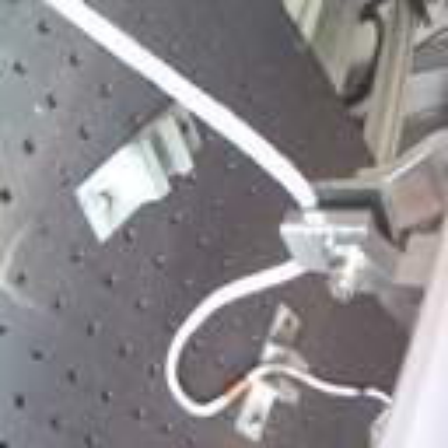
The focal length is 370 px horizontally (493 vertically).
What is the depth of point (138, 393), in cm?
23.4
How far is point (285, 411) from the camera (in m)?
0.321
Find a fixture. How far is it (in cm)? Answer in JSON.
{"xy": [138, 166], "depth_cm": 21.5}
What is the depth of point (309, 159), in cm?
33.6
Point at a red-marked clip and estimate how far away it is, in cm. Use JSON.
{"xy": [271, 376], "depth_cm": 29.9}
